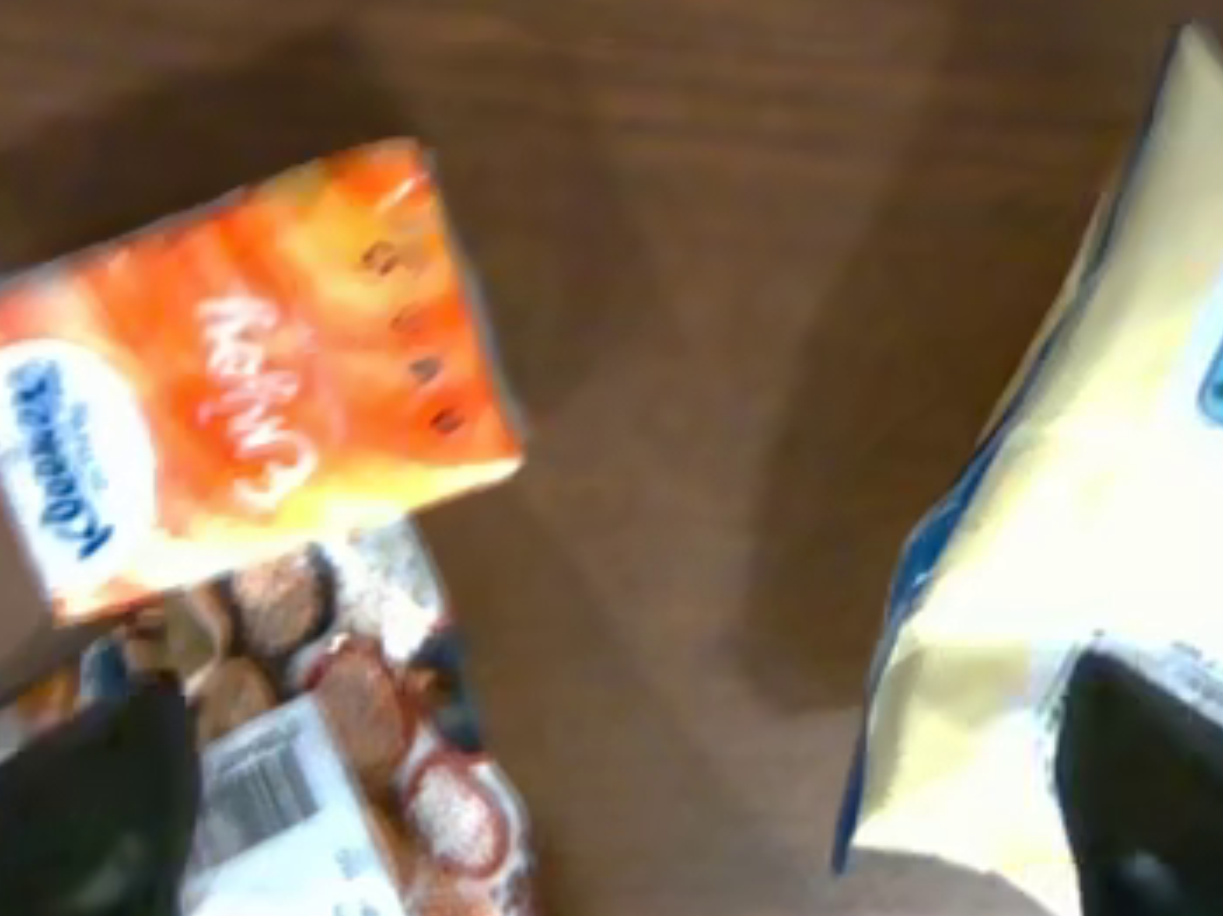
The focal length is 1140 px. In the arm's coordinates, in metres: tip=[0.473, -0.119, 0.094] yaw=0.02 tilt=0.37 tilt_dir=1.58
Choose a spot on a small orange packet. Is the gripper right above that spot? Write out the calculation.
Small orange packet: at (232, 372)
Spot straight below the gripper: (625, 464)
Gap right in the image: about -0.057 m
Gap up in the image: about 0.019 m
Image right, in the arm's axes = (cos(yaw), sin(yaw)) = (cos(0.02), sin(0.02)) = (1.000, 0.020)
Image up, in the arm's axes = (-sin(yaw), cos(yaw)) = (-0.020, 1.000)
Move = gap right * image right + gap up * image up = -0.057 * (1.000, 0.020) + 0.019 * (-0.020, 1.000) = (-0.057, 0.018) m
New position = tip + move = (0.473, -0.119) + (-0.057, 0.018) = (0.416, -0.101) m
Distance to move = sqrt((-0.057)^2 + 0.018^2) = 0.060 m
Lined up (within 0.02 m)? 0.060 >= 0.02, so no
